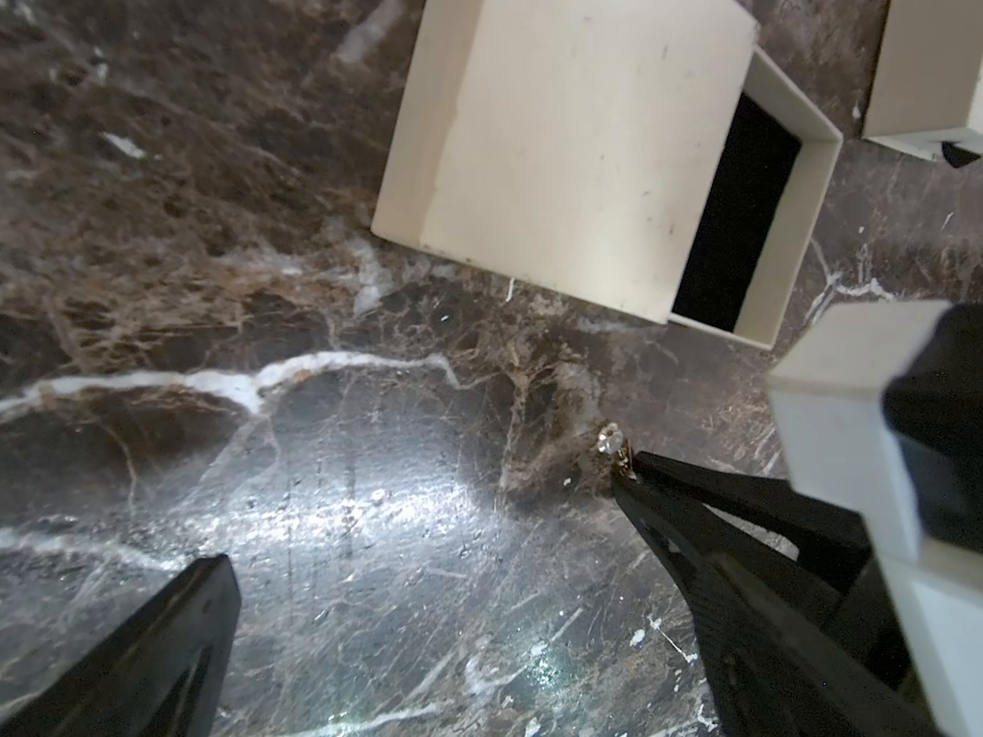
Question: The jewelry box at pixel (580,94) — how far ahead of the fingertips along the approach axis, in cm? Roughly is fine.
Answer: The jewelry box at pixel (580,94) is 5cm ahead.

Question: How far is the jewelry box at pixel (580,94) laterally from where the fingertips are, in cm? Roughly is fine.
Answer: Close to 3cm to the right.

